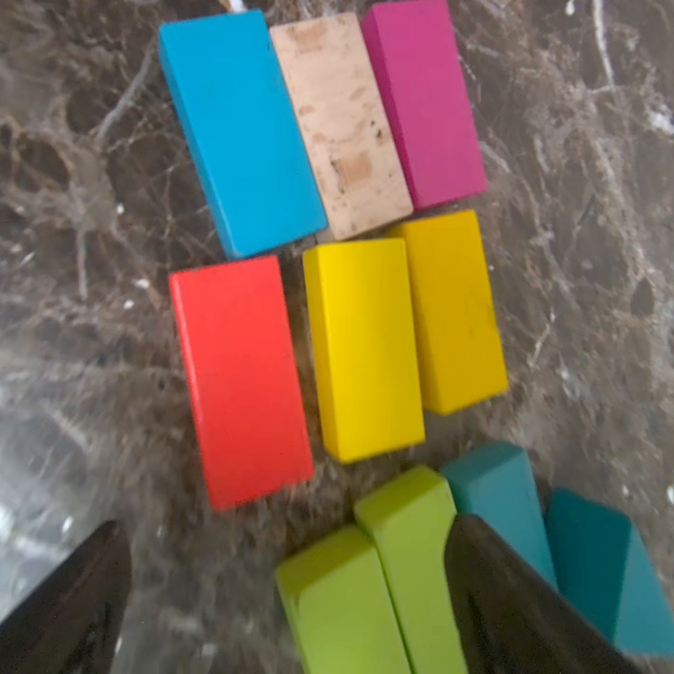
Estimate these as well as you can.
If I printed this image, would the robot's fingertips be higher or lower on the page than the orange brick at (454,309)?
lower
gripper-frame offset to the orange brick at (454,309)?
right by 5.3 centimetres; up by 2.7 centimetres; forward by 5.8 centimetres
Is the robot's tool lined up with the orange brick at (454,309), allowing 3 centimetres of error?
nope
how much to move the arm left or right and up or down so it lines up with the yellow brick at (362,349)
right by 2.1 centimetres; up by 2.2 centimetres
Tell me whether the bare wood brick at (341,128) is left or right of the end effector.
right
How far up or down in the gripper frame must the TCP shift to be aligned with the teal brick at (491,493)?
down by 2.6 centimetres
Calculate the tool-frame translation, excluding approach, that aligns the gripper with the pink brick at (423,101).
right by 4.1 centimetres; up by 8.4 centimetres
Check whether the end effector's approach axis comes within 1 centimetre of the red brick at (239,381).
nope
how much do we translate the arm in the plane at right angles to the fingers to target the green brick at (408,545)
right by 3.6 centimetres; down by 3.1 centimetres
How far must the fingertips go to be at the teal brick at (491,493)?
8.0 centimetres
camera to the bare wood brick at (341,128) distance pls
12.3 centimetres
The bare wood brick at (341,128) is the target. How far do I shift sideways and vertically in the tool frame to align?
right by 1.4 centimetres; up by 7.7 centimetres
